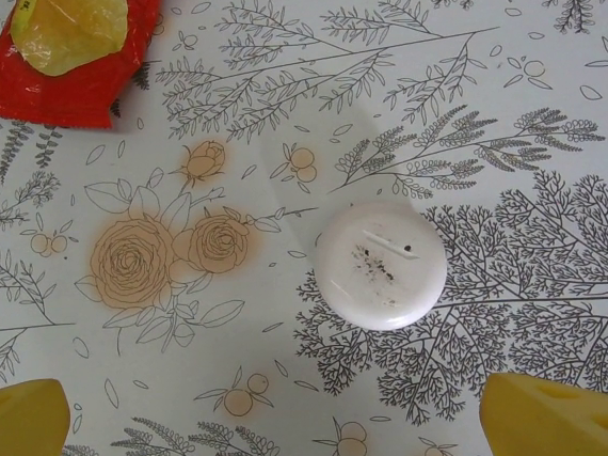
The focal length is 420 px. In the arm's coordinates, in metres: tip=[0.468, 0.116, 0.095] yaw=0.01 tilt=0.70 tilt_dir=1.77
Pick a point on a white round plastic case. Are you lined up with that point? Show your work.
White round plastic case: at (381, 266)
Going straight down, the gripper lands at: (303, 373)
Error right in the image ≈ 0.032 m
Error up in the image ≈ 0.039 m
Image right, in the arm's axes = (cos(yaw), sin(yaw)) = (cos(0.01), sin(0.01)) = (1.000, 0.010)
Image up, in the arm's axes = (-sin(yaw), cos(yaw)) = (-0.010, 1.000)
Move = error right * image right + error up * image up = 0.032 * (1.000, 0.010) + 0.039 * (-0.010, 1.000) = (0.032, 0.039) m
New position = tip + move = (0.468, 0.116) + (0.032, 0.039) = (0.500, 0.155) m
Length of the move = sqrt(0.032^2 + 0.039^2) = 0.050 m
Lined up (within 0.02 m)? 0.050 >= 0.02, so no
